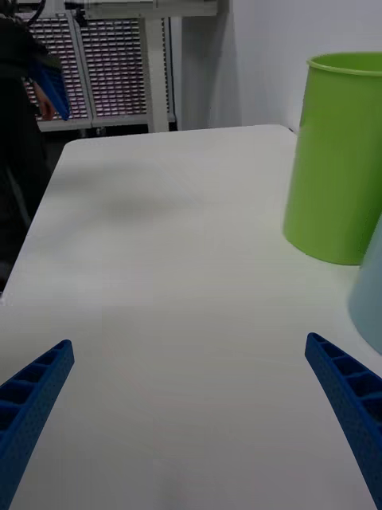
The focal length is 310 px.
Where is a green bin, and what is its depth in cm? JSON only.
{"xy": [338, 155], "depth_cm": 33.4}
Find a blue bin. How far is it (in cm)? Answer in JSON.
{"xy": [369, 299], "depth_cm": 30.1}
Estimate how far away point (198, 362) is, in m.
0.306
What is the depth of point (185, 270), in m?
0.413
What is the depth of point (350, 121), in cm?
30.9
